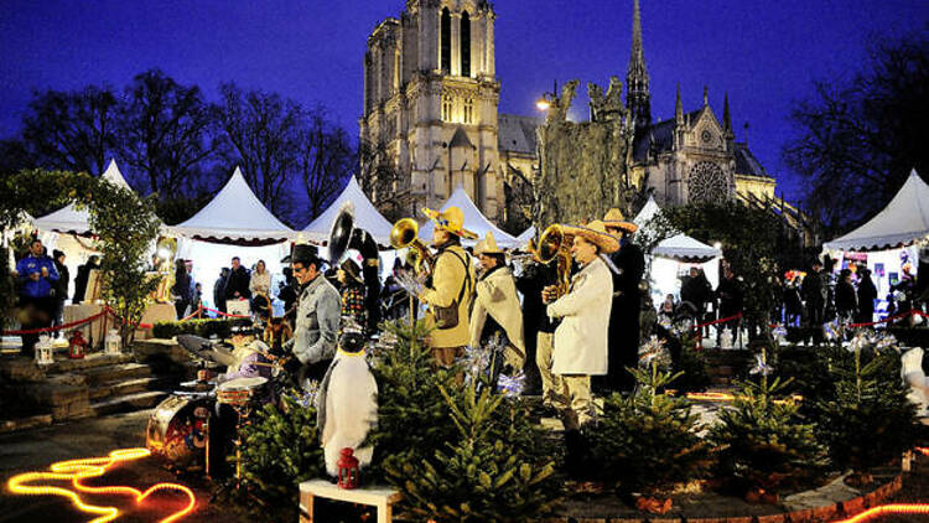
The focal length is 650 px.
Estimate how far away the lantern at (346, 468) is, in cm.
349.8
